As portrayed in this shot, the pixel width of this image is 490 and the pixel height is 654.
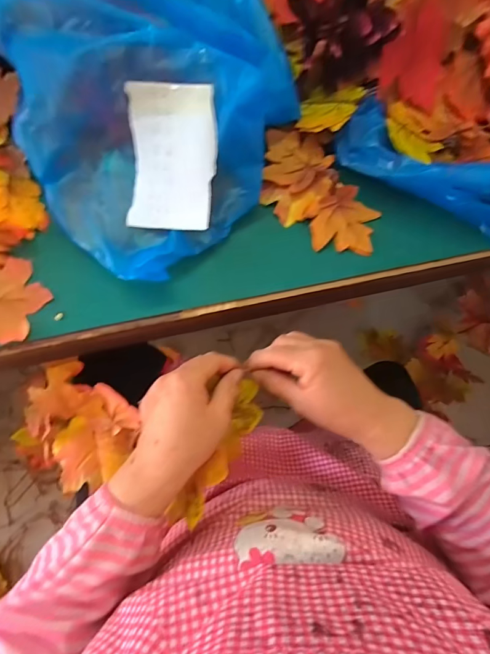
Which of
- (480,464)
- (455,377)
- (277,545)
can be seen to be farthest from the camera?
(455,377)

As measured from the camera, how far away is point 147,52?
340 mm

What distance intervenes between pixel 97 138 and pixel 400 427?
15.92 inches

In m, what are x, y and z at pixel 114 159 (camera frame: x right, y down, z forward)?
(-0.140, -0.180, 0.392)

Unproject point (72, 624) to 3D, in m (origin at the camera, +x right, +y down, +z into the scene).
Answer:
(-0.115, 0.197, 0.242)

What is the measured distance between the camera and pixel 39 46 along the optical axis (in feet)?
1.128

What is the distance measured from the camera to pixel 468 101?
47.1 cm

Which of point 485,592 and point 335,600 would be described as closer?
point 335,600

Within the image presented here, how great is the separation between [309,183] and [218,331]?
0.743m

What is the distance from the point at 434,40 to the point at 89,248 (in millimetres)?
465

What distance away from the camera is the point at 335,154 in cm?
43.3

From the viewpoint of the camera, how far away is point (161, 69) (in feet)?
1.146

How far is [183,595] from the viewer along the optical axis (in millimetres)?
222

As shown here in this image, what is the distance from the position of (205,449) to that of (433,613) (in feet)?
0.578

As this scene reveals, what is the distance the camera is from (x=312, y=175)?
42.6 cm

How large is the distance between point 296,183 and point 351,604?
0.391 m

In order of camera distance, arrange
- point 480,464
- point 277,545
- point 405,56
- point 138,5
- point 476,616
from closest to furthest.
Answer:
1. point 476,616
2. point 277,545
3. point 480,464
4. point 138,5
5. point 405,56

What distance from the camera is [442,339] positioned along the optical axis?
41.36 inches

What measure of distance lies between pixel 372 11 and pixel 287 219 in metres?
0.225

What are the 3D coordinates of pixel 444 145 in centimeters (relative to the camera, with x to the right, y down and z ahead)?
(24.2, -22.1, 44.4)

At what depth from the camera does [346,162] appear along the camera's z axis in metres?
0.420

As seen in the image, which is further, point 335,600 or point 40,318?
point 40,318

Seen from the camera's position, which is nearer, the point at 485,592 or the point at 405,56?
the point at 485,592
